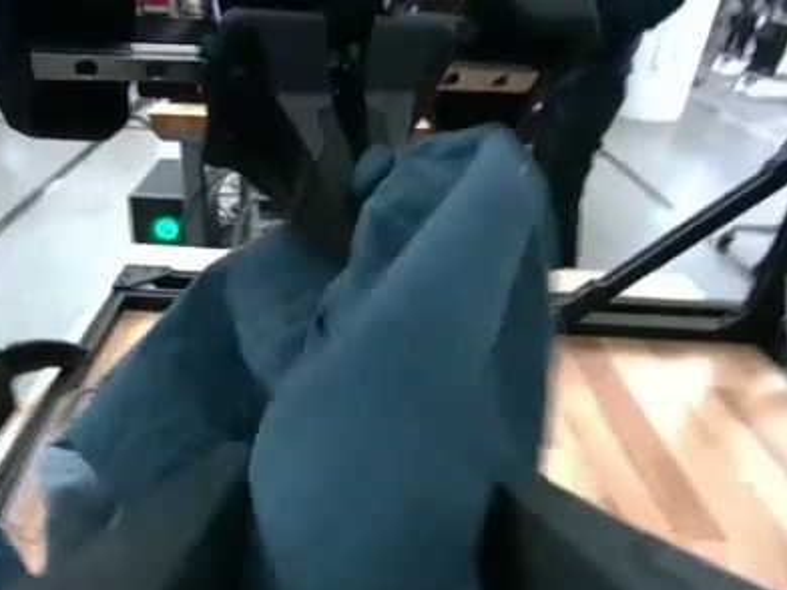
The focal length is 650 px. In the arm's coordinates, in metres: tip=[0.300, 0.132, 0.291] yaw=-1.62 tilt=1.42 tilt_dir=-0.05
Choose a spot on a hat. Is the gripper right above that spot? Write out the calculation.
Hat: at (366, 500)
Spot straight below the gripper: (372, 480)
Error right in the image ~ -0.002 m
Error up in the image ~ -0.017 m
Image right, in the arm's axes = (cos(yaw), sin(yaw)) = (cos(-1.62), sin(-1.62)) = (-0.049, -0.999)
Image up, in the arm's axes = (-sin(yaw), cos(yaw)) = (0.999, -0.049)
Move = error right * image right + error up * image up = -0.002 * (-0.049, -0.999) + (-0.017) * (0.999, -0.049) = (-0.017, 0.003) m
Goal = tip + move = (0.300, 0.132) + (-0.017, 0.003) = (0.283, 0.135) m
Length of the move = sqrt((-0.017)**2 + 0.003**2) = 0.017 m
Lined up (within 0.02 m)? 0.017 < 0.02, so yes
